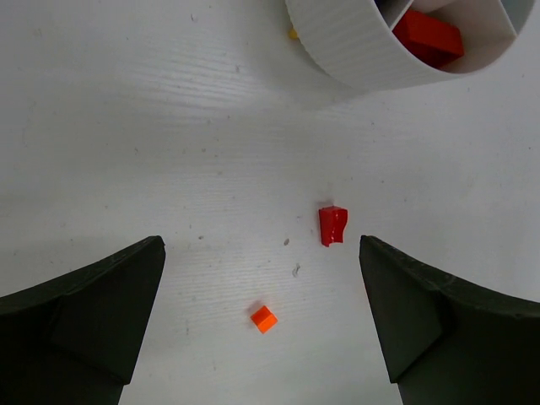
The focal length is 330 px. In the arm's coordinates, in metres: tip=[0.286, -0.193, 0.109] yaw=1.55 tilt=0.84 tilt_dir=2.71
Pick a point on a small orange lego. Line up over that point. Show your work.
Small orange lego: at (263, 318)
Spot straight below the gripper: (209, 213)
Error right in the image ~ 0.039 m
Error up in the image ~ -0.086 m
Image right, in the arm's axes = (cos(yaw), sin(yaw)) = (cos(1.55), sin(1.55)) = (0.021, 1.000)
Image up, in the arm's axes = (-sin(yaw), cos(yaw)) = (-1.000, 0.021)
Move = error right * image right + error up * image up = 0.039 * (0.021, 1.000) + (-0.086) * (-1.000, 0.021) = (0.087, 0.037) m
Goal = tip + move = (0.286, -0.193) + (0.087, 0.037) = (0.373, -0.156) m
Distance to move = sqrt(0.087**2 + 0.037**2) = 0.095 m
Lined up already (within 0.02 m)? 0.095 >= 0.02, so no
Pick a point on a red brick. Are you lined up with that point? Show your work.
Red brick: at (431, 37)
Spot straight below the gripper: (209, 213)
Error right in the image ~ 0.122 m
Error up in the image ~ 0.112 m
Image right, in the arm's axes = (cos(yaw), sin(yaw)) = (cos(1.55), sin(1.55)) = (0.021, 1.000)
Image up, in the arm's axes = (-sin(yaw), cos(yaw)) = (-1.000, 0.021)
Move = error right * image right + error up * image up = 0.122 * (0.021, 1.000) + 0.112 * (-1.000, 0.021) = (-0.109, 0.124) m
Goal = tip + move = (0.286, -0.193) + (-0.109, 0.124) = (0.177, -0.069) m
Distance to move = sqrt((-0.109)**2 + 0.124**2) = 0.165 m
Lined up (within 0.02 m)? 0.165 >= 0.02, so no
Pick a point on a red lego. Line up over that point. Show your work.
Red lego: at (332, 224)
Spot straight below the gripper: (209, 213)
Error right in the image ~ 0.098 m
Error up in the image ~ -0.015 m
Image right, in the arm's axes = (cos(yaw), sin(yaw)) = (cos(1.55), sin(1.55)) = (0.021, 1.000)
Image up, in the arm's axes = (-sin(yaw), cos(yaw)) = (-1.000, 0.021)
Move = error right * image right + error up * image up = 0.098 * (0.021, 1.000) + (-0.015) * (-1.000, 0.021) = (0.017, 0.098) m
Goal = tip + move = (0.286, -0.193) + (0.017, 0.098) = (0.303, -0.095) m
Distance to move = sqrt(0.017**2 + 0.098**2) = 0.099 m
Lined up already (within 0.02 m)? 0.099 >= 0.02, so no
